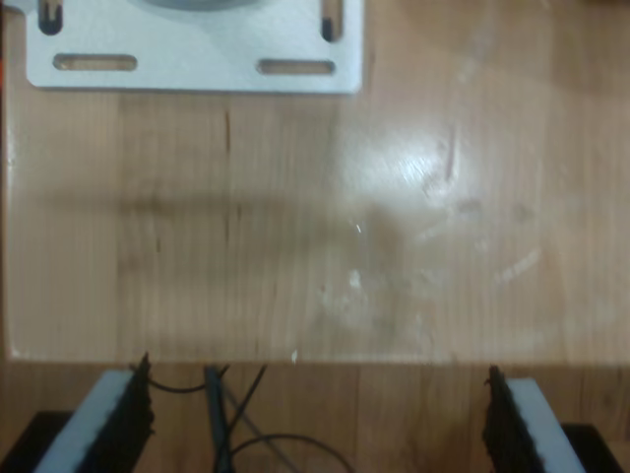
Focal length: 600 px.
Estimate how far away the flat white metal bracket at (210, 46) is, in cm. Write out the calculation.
Actual size ≈ 12.6 cm
Endpoints: (26, 46), (362, 46)
Apparent size = 362 − 26 = 336 px
Distance = focal length × actual size / apparent size = 600 × 12.6 / 336 = 22.5 cm
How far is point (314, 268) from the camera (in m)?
0.244
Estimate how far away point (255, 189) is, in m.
0.239
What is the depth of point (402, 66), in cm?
24.2
